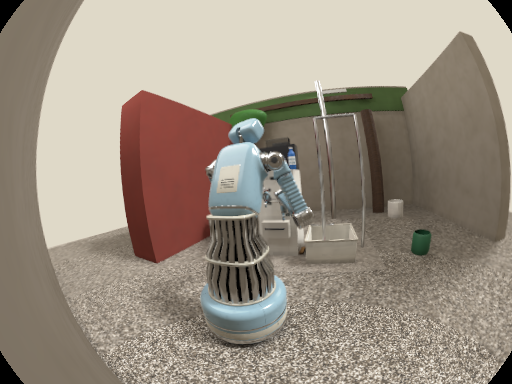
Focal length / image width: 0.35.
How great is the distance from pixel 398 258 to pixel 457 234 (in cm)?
107.4

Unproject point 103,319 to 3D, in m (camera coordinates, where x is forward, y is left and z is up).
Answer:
(0.691, 1.027, -0.859)

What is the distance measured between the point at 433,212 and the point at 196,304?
358.8 cm

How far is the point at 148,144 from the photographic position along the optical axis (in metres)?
1.691

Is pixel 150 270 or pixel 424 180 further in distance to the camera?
pixel 424 180

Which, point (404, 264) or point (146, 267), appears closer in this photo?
point (404, 264)

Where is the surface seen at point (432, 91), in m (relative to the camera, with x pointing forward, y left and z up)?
(1.499, -2.680, 1.526)

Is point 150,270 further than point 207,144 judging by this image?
No

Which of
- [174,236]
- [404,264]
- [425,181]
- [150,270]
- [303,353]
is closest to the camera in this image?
[303,353]

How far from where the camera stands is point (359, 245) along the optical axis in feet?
5.436

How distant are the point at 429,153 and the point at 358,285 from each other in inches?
109.53

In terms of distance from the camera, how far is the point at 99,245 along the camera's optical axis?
7.125 feet

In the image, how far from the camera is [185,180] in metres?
2.248

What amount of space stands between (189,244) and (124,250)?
40.88 inches

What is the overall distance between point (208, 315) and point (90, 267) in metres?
1.894

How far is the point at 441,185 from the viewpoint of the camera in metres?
1.764

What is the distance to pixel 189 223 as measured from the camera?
7.420 feet

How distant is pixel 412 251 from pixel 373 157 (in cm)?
201.4

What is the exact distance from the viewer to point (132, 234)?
1813mm

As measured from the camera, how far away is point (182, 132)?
2.204m

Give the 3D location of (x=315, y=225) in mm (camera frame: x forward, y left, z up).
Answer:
(1856, -638, -359)

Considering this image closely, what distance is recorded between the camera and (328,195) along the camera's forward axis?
139.92 inches

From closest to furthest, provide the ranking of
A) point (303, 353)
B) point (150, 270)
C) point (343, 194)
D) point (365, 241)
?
point (303, 353) → point (150, 270) → point (365, 241) → point (343, 194)
